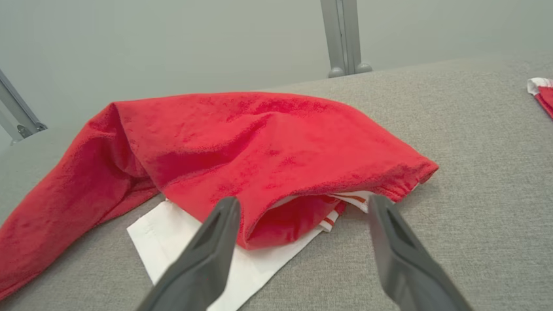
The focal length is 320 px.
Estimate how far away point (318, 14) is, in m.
0.743
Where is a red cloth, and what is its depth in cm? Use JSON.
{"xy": [261, 146], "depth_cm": 25.1}
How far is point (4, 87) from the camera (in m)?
0.937
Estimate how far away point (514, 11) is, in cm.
67.5
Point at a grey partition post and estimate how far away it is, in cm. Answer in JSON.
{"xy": [336, 4], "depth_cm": 72.8}
